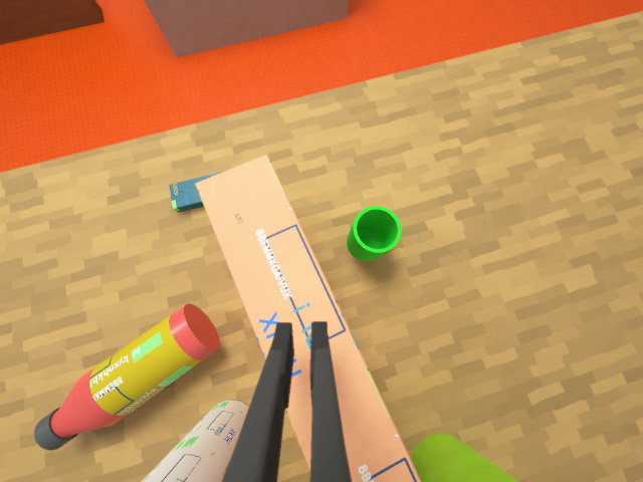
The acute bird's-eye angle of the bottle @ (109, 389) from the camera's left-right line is 36°.
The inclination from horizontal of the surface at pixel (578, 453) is 0°.
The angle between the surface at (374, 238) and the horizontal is 0°.
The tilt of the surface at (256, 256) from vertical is 90°.
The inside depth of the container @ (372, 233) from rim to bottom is 5.6 cm.
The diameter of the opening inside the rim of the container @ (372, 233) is 3.7 cm.
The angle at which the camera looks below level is 78°.
